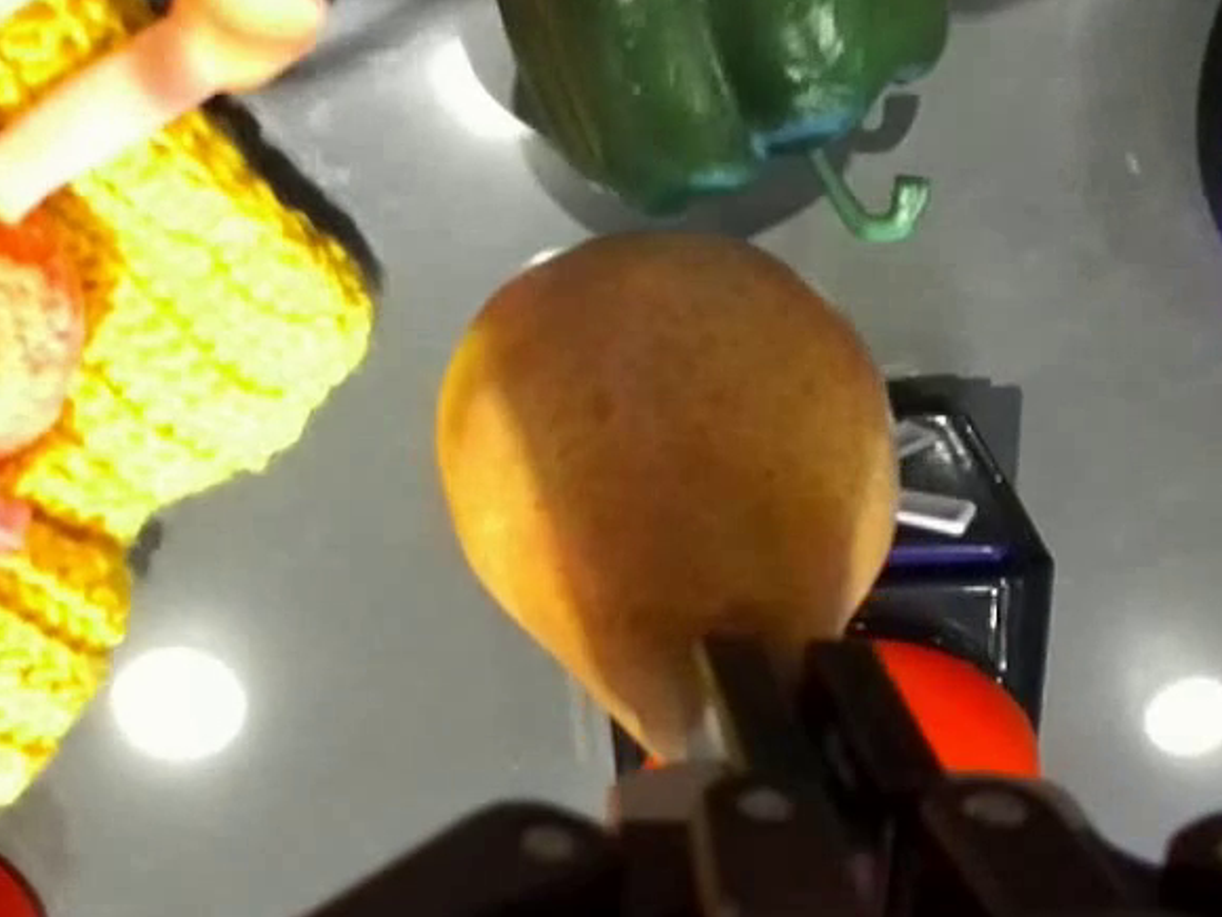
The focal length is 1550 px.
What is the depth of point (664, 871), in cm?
12.6
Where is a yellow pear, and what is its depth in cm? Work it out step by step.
Position in the image: (662, 428)
Edge pixels: (513, 616), (826, 303)
Span in the image = sqrt((826 - 513)^2 + (616 - 303)^2) = 443 px
True span ≈ 5.6 cm
Depth = focal length * true span / span in the image = 1550 * 5.6 / 443 = 19.6 cm
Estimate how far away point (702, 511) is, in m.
0.177
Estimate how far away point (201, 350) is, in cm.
34.7
